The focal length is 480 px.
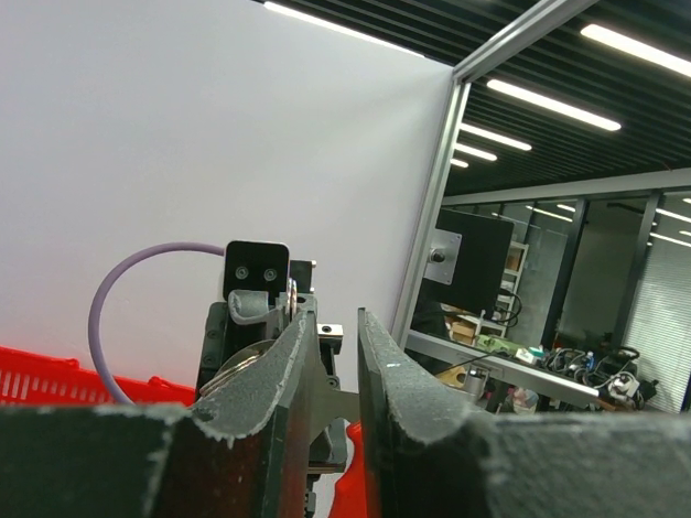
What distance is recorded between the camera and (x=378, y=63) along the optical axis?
88.6cm

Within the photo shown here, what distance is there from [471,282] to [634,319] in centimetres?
421.1

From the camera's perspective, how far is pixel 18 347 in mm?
804

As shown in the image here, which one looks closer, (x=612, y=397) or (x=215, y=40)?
(x=215, y=40)

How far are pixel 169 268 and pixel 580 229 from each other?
5003 millimetres

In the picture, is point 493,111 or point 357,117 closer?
point 357,117

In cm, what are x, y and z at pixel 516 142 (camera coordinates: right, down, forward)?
(168.0, -114.7, 469.7)

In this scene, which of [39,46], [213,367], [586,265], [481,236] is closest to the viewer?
[213,367]

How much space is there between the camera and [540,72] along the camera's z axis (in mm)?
3315

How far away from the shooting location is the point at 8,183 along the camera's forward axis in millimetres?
781

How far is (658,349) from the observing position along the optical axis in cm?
416.8

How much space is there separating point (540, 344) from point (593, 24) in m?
3.284

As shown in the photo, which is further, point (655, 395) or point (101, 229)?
point (655, 395)

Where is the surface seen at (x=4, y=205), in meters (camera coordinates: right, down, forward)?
(-0.569, -0.090, 0.782)

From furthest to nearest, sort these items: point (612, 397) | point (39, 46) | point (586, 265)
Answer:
point (586, 265) → point (612, 397) → point (39, 46)

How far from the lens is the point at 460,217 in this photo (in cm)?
103.7

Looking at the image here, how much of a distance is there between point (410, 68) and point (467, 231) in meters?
0.358

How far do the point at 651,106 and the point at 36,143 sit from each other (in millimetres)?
3824

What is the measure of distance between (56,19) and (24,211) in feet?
1.052

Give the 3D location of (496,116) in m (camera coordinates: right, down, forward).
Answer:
(1.348, -1.278, 4.264)

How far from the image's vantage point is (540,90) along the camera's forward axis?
11.577 ft

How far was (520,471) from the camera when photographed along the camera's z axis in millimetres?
31

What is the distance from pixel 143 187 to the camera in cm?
82.3
